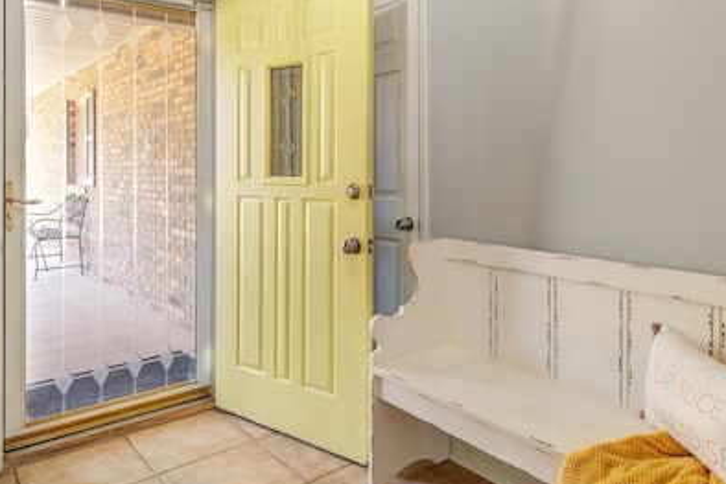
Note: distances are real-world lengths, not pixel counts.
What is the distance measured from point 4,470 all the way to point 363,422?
142 cm

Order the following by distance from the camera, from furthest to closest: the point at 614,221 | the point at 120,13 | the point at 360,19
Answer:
the point at 120,13, the point at 360,19, the point at 614,221

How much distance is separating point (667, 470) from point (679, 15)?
1.20m

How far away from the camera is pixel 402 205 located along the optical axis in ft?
7.98

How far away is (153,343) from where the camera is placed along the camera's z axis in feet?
8.69

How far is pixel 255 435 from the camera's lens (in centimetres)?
244

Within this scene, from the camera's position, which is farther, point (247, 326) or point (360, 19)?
point (247, 326)

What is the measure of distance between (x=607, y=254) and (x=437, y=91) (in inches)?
37.5

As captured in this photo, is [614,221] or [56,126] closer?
[614,221]

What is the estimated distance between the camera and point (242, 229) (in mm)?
2504

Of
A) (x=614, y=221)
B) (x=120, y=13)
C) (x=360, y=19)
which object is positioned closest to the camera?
(x=614, y=221)

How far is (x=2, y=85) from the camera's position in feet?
6.87

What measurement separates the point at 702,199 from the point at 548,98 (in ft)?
1.93

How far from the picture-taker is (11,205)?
2212 mm

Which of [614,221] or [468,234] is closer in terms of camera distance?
[614,221]

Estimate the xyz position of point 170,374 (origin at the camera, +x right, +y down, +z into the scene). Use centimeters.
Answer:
(-95, 65, 271)

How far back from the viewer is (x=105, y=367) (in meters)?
2.54

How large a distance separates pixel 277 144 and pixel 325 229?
469mm

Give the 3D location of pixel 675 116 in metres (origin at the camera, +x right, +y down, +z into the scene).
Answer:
(0.89, -0.36, 1.55)

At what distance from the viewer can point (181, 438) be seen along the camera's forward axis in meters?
2.40

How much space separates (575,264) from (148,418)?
2.02m

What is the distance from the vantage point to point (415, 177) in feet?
7.75

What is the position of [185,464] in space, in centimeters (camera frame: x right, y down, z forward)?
(-70, 88, 219)
